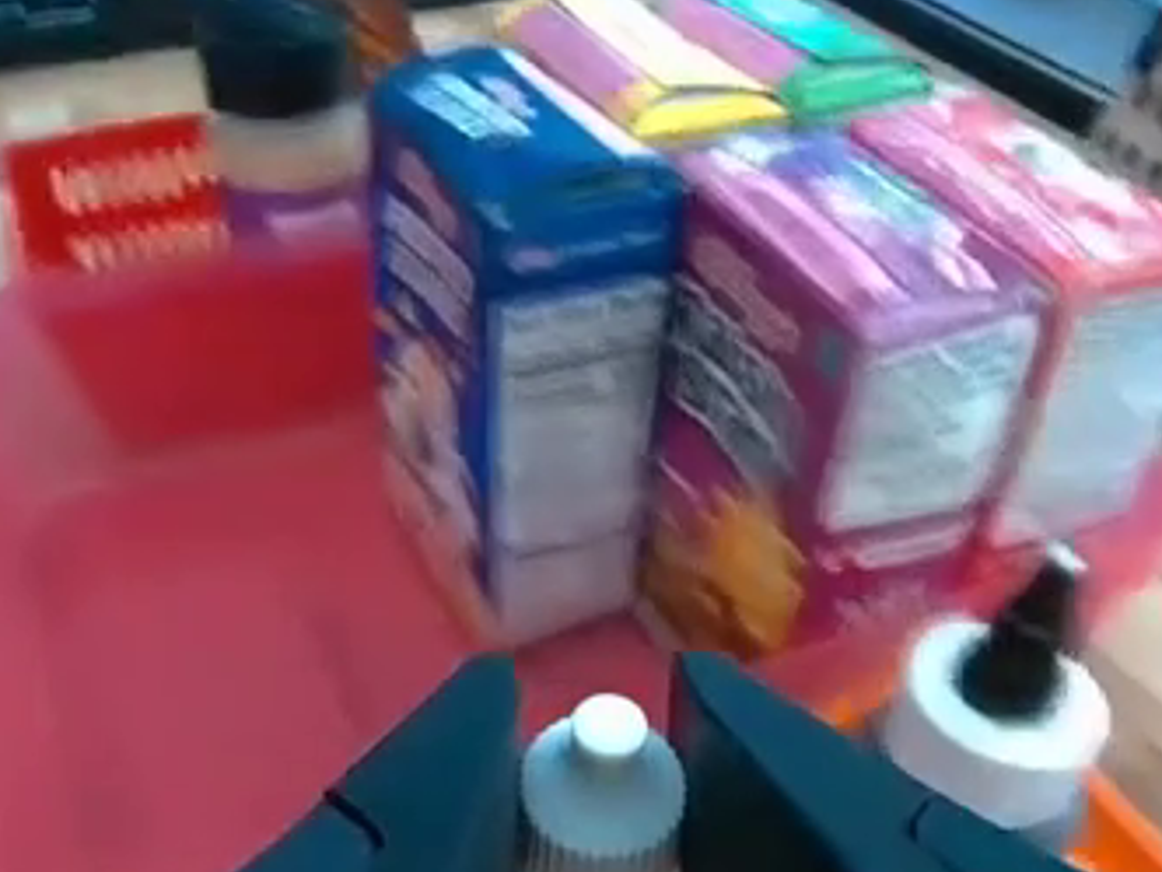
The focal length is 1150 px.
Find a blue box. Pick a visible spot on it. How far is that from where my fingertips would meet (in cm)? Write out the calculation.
Where the fingertips would meet: at (620, 713), depth ≈ 10.9 cm
Blue box: at (509, 330), depth ≈ 22.0 cm
Forward = object depth − fingertip depth = 22.0 − 10.9 = 11.1 cm
Right of the fingertips ≈ -1.1 cm
Down from the fingertips ≈ -5.4 cm
Distance = √(forward² + right² + down²) = √(11.1² + (-1.1)² + (-5.4)²) = 12.4 cm
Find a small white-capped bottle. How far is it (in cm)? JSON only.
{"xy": [593, 842], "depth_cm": 9.0}
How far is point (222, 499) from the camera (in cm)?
33.5
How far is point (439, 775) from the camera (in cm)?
7.8
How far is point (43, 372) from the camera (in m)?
0.31
